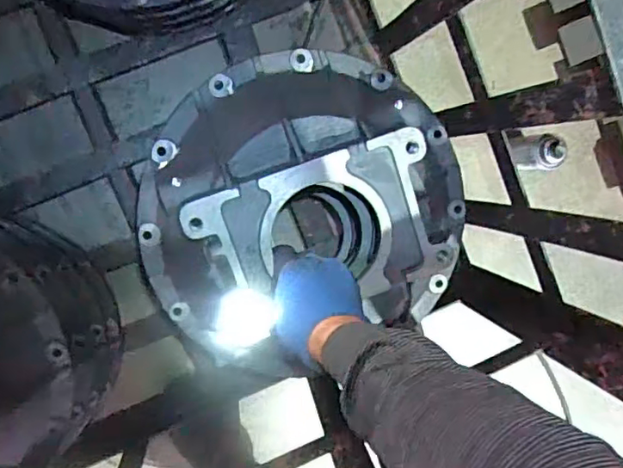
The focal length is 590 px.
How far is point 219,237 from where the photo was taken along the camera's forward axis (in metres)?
0.587

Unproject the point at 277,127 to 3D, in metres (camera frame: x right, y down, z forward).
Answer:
(-0.035, -0.110, 0.607)

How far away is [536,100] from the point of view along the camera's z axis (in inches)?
21.66

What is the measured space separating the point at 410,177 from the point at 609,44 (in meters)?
0.270

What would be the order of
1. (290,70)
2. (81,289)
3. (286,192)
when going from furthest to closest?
(81,289) → (290,70) → (286,192)

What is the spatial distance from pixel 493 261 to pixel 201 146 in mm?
497

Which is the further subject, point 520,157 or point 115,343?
point 520,157

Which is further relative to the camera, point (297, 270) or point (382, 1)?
point (382, 1)

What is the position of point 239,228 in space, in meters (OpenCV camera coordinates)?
(-0.072, -0.006, 0.590)

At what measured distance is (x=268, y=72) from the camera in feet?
2.175

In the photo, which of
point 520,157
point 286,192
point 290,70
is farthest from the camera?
point 520,157

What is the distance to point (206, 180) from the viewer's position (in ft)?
1.976

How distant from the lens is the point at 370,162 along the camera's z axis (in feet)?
1.977

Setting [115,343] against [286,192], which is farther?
[115,343]

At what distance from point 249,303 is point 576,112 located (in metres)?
0.416

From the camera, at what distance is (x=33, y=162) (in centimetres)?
96.9

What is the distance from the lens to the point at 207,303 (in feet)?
2.315

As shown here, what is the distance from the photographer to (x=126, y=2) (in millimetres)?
644

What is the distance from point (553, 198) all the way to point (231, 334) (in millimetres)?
686

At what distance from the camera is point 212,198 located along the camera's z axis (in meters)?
0.580

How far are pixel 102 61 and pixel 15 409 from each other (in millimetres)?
506

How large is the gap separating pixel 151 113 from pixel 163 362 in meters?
0.422

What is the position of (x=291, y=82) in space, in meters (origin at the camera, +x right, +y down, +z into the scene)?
(-0.023, -0.171, 0.664)
